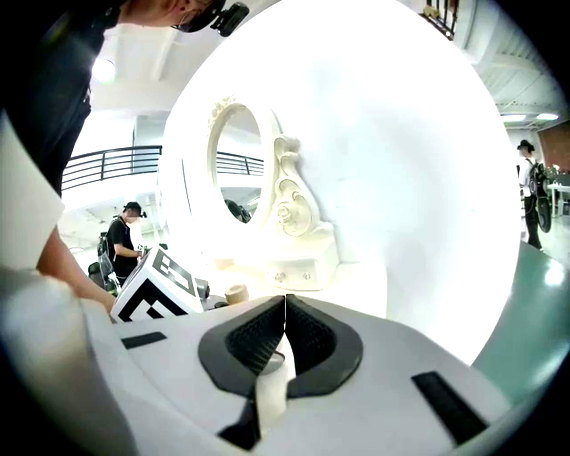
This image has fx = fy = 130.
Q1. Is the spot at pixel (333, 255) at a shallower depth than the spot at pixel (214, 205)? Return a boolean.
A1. true

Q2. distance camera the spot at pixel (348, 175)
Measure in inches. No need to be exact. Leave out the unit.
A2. 12

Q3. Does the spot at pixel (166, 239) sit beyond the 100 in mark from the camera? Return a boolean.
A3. false

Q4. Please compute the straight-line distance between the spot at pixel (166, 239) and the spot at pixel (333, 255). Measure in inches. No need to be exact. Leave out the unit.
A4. 84

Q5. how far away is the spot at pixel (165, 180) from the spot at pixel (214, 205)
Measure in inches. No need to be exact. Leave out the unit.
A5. 36

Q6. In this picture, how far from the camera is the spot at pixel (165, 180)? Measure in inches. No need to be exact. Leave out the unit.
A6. 40

